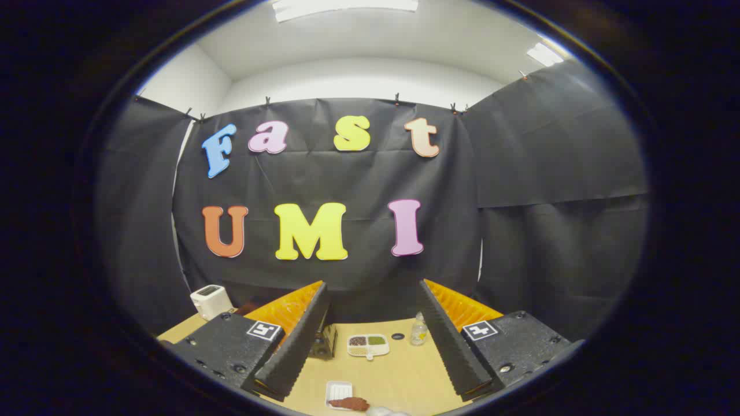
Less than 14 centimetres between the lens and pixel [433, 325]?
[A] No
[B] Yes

B

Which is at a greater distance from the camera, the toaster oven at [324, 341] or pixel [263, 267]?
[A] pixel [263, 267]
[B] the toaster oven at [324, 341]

A

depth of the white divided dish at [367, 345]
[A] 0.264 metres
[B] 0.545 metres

B

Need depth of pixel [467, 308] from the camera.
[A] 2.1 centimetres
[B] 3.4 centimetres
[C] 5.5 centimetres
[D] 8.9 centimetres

D

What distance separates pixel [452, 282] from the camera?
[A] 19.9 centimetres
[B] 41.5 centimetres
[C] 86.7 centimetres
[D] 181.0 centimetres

C

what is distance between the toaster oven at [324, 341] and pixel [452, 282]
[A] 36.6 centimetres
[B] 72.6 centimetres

B

